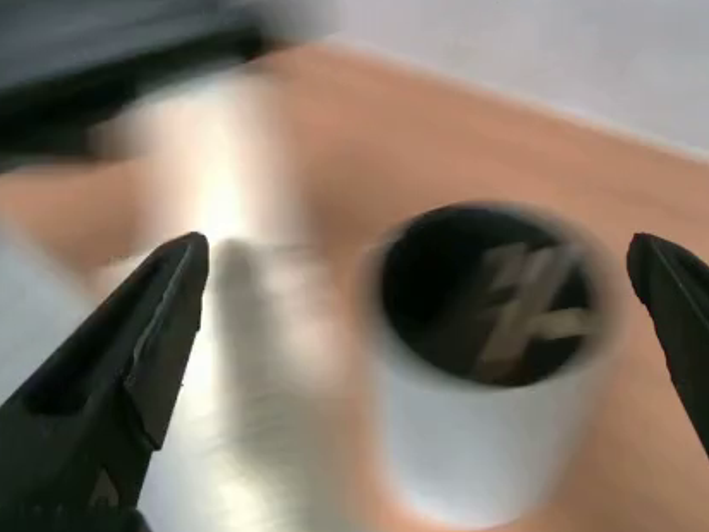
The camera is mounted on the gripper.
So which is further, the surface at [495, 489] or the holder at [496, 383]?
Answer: surface at [495, 489]
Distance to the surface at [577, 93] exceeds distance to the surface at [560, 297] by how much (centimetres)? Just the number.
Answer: 41.6
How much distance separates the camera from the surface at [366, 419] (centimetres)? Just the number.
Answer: 50.7
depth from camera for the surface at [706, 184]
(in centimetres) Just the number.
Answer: 65.8
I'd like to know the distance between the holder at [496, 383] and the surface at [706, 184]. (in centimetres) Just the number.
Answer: 53.1
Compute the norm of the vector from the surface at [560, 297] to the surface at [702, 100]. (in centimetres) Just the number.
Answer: 48.1
